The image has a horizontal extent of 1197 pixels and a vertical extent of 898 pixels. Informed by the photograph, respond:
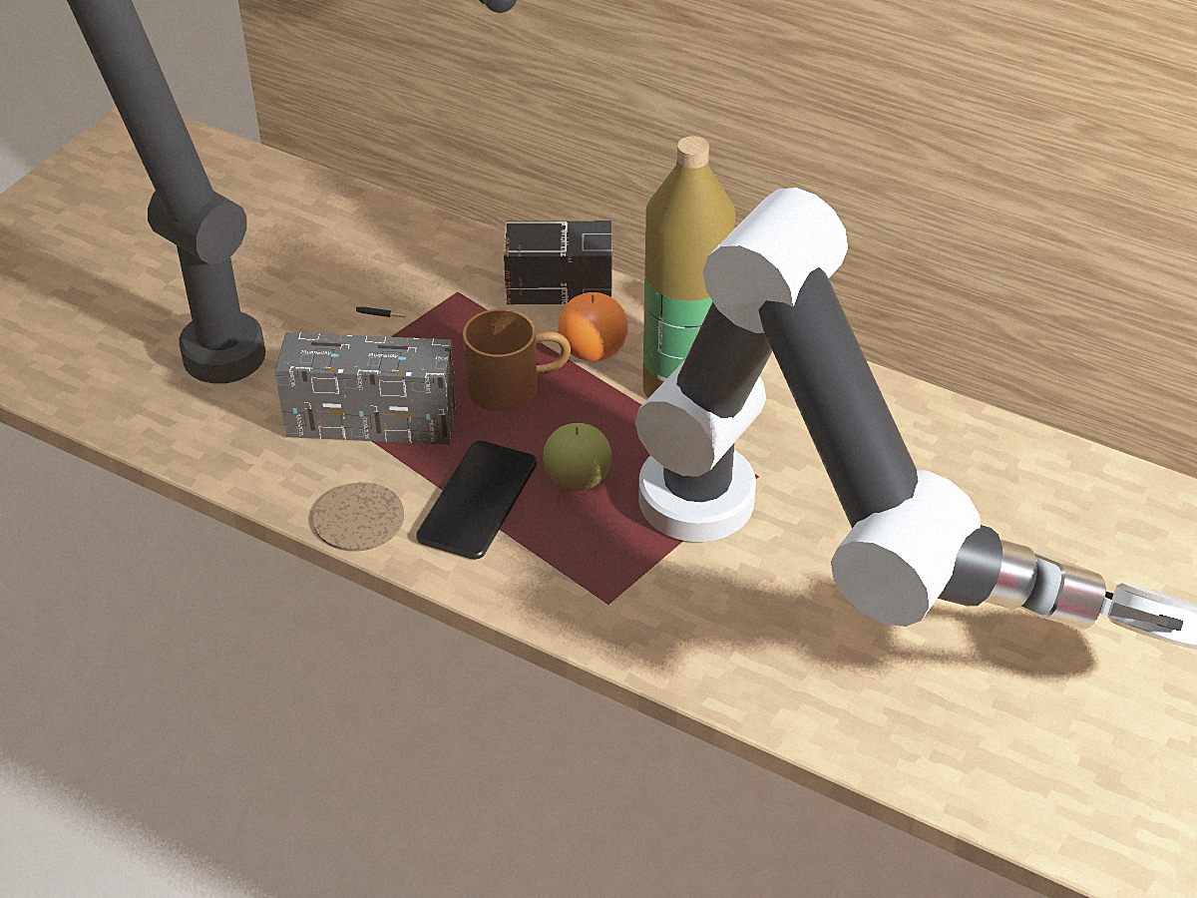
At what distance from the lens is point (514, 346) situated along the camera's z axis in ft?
6.43

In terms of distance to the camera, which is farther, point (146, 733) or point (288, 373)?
point (146, 733)

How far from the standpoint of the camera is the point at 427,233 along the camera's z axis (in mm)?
2146

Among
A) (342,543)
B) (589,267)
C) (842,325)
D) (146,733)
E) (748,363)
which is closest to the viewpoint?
(842,325)

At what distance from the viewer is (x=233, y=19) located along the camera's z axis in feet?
12.54

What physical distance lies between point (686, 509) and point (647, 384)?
0.658 ft

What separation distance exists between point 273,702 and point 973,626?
1179mm

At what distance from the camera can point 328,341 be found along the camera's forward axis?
1867 mm

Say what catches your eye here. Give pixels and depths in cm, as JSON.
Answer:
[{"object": "box", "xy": [557, 260], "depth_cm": 201.0}]

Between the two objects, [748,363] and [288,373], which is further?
[288,373]

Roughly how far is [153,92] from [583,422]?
0.55 meters

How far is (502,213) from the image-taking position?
2.50m

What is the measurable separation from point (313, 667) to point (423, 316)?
2.488 ft

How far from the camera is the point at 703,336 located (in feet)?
5.39

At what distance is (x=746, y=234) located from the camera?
152.9cm

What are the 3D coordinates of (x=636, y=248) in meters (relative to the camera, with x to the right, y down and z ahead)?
(0.051, -0.264, 2.411)

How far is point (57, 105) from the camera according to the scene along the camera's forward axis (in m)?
3.60

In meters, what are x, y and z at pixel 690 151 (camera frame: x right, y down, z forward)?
(0.088, -0.282, 1.734)
